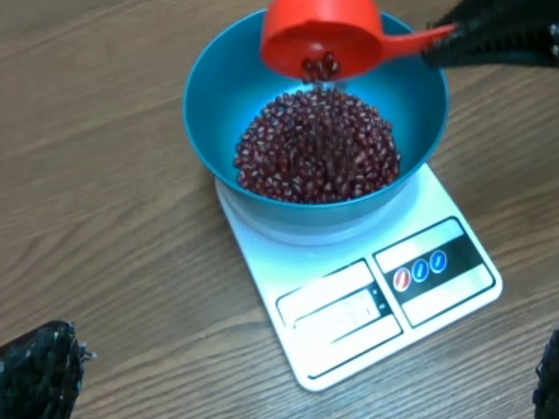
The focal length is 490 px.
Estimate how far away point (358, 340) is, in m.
0.311
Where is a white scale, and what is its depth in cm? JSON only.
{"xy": [365, 283], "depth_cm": 32.6}
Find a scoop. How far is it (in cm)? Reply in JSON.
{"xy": [322, 20], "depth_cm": 22.5}
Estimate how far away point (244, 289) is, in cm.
34.8
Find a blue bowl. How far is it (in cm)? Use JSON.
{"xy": [232, 81], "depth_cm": 35.2}
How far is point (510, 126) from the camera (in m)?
0.414
